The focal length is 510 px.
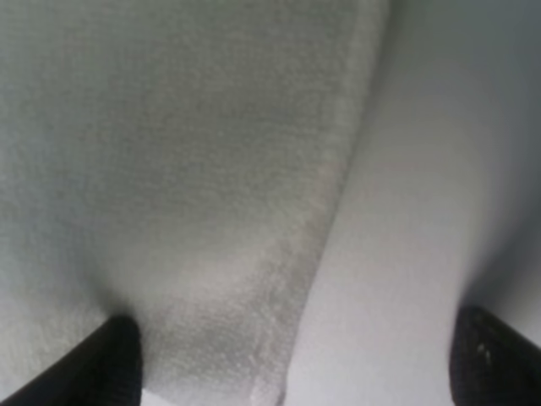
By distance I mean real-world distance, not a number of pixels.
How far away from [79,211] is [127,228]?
0.43 inches

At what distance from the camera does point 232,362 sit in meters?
0.125

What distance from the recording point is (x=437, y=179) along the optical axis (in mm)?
106

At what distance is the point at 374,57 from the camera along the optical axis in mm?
97

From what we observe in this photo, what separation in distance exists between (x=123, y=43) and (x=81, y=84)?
0.47 inches

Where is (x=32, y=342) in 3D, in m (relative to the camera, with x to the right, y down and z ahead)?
(-0.059, 0.033, 0.127)

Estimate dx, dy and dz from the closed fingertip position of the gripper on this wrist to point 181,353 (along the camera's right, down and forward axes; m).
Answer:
(-0.026, 0.006, 0.001)

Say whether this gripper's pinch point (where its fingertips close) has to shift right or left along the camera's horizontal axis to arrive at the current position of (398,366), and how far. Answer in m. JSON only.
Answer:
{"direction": "right", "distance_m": 0.026}

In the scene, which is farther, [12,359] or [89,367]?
[12,359]

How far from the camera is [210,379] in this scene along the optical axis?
0.418ft

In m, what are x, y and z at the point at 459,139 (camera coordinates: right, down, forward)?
(0.036, -0.013, 0.102)

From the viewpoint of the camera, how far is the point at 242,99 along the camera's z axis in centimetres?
10.2

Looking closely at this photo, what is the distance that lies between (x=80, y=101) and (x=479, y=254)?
8.9cm

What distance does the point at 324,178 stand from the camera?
10.7cm

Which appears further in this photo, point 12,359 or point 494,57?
point 12,359

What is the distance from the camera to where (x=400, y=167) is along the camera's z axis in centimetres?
10.5

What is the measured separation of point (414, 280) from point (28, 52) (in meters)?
0.093

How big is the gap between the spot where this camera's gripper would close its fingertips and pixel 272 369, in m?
0.011

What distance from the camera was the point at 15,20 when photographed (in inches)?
3.90

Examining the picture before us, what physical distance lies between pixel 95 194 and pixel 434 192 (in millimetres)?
72

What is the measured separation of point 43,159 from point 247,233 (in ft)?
0.150

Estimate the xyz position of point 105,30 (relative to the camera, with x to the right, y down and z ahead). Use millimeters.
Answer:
(-32, -34, 99)

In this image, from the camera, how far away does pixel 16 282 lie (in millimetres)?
121
